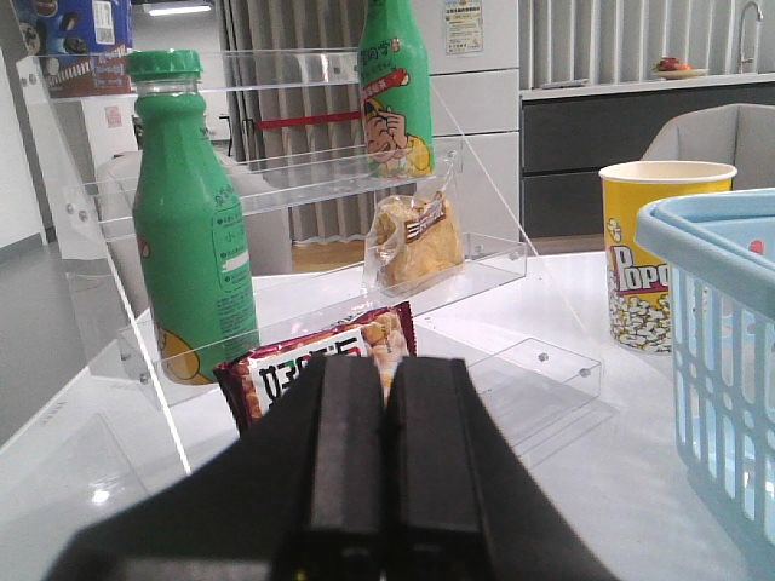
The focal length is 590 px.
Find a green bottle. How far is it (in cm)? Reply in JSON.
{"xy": [188, 231], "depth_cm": 35.5}
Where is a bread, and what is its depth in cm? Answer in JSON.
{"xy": [412, 237], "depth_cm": 47.9}
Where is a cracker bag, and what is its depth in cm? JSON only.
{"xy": [281, 362], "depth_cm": 35.9}
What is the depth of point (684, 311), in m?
0.37
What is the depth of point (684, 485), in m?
0.41
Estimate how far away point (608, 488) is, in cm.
41.3
